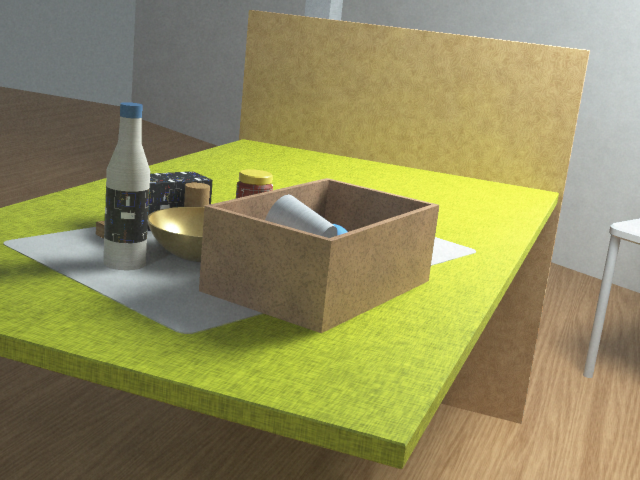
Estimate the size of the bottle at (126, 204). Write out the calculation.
True size: about 23.3 cm
Edge pixels: (124, 269), (130, 103)
Apparent size = sqrt((130 - 124)^2 + (269 - 103)^2) = 166 px
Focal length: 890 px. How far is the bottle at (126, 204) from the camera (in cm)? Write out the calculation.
Distance from the camera = focal length * true size / apparent size = 890 * 23.3 / 166 = 124.9 cm
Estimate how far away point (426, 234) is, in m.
1.303
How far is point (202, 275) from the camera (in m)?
1.198
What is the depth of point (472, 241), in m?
1.605
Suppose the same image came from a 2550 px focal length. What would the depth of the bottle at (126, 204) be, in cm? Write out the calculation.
Distance from the camera = focal length * true size / apparent size = 2550 * 23.3 / 166 = 357.9 cm
